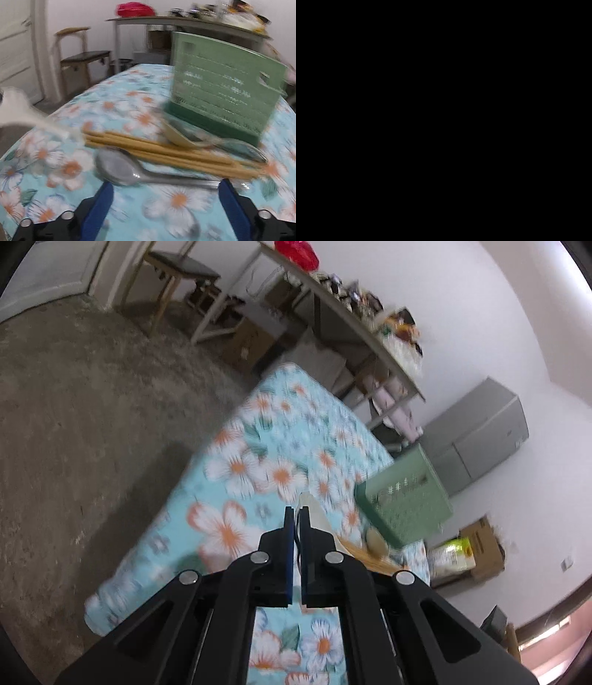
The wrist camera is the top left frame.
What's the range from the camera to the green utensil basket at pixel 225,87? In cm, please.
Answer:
20.8 centimetres
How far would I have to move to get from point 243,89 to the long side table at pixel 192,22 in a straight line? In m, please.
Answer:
0.933 metres
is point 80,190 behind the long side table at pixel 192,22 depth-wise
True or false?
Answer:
False
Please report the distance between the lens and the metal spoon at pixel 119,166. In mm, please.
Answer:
176 millimetres
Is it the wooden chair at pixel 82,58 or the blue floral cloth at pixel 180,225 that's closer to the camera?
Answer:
The blue floral cloth
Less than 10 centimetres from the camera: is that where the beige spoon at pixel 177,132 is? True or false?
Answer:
False
